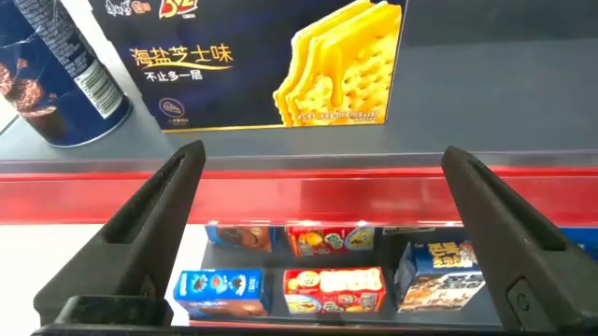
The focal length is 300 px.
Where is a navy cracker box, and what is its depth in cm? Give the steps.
Location: (280, 65)
Edge pixels: (124, 66), (395, 66)
Apparent span = 395 - 124 = 271 px
Actual span ≈ 16.7 cm
Depth = focal length * actual span / apparent span = 300 * 16.7 / 271 = 18.5 cm
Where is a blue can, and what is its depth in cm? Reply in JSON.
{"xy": [56, 84], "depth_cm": 19.0}
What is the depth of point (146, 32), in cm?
17.1
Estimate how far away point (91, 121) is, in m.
0.216
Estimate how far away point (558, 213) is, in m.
0.199
